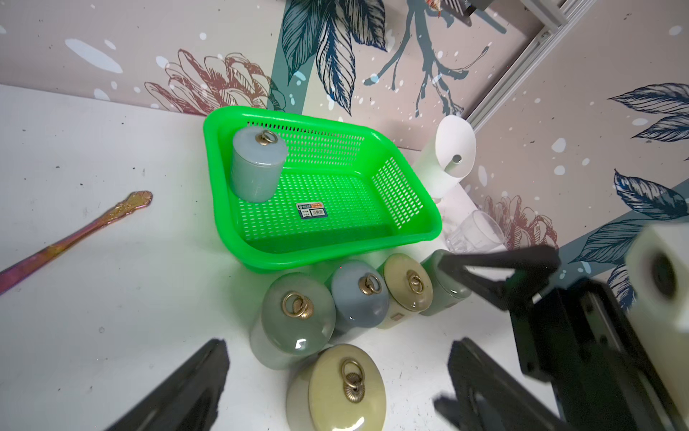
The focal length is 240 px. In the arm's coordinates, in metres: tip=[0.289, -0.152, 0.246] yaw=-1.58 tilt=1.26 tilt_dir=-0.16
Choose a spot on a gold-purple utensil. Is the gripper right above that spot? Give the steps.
Gold-purple utensil: at (75, 239)
Spot straight below the gripper: (247, 414)
Gap right in the picture ≈ -0.228 m
Gap up in the picture ≈ 0.140 m
Picture right, in the arm's axes = (cos(yaw), sin(yaw)) = (cos(-1.58), sin(-1.58)) = (-0.009, -1.000)
Picture up, in the arm's axes = (-sin(yaw), cos(yaw)) = (1.000, -0.009)
Move = gap right * picture right + gap up * picture up = -0.228 * (-0.009, -1.000) + 0.140 * (1.000, -0.009) = (0.142, 0.227) m
Goal = tip + move = (0.289, -0.152) + (0.142, 0.227) = (0.431, 0.075) m
Distance to move = sqrt(0.142^2 + 0.227^2) = 0.268 m
Lined up (within 0.02 m)? 0.268 >= 0.02, so no
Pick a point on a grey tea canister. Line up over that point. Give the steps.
Grey tea canister: at (257, 164)
Spot straight below the gripper: (247, 414)
Gap right in the picture ≈ -0.063 m (measured in the arm's xy plane; from this camera angle, the point appears right of the landing spot)
Gap up in the picture ≈ 0.252 m
Picture right, in the arm's axes = (cos(yaw), sin(yaw)) = (cos(-1.58), sin(-1.58)) = (-0.009, -1.000)
Picture up, in the arm's axes = (-sin(yaw), cos(yaw)) = (1.000, -0.009)
Move = gap right * picture right + gap up * picture up = -0.063 * (-0.009, -1.000) + 0.252 * (1.000, -0.009) = (0.253, 0.061) m
Goal = tip + move = (0.289, -0.152) + (0.253, 0.061) = (0.542, -0.091) m
Distance to move = sqrt(0.253^2 + 0.061^2) = 0.260 m
Lined up to begin with (within 0.02 m)? 0.260 >= 0.02, so no
